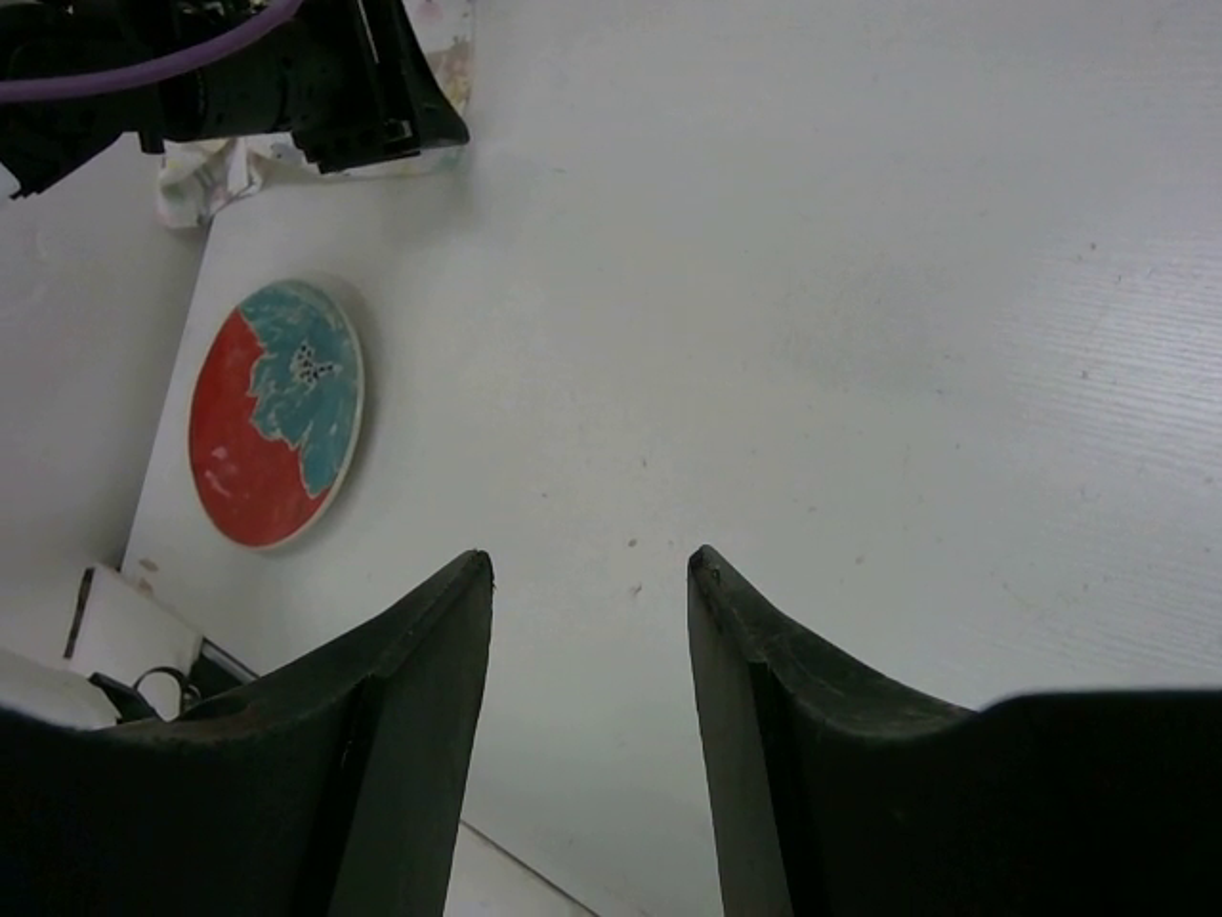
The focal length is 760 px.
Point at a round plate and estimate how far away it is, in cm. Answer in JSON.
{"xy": [277, 400], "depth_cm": 60.8}
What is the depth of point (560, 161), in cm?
49.5
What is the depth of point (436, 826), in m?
0.105
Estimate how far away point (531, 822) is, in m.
0.451
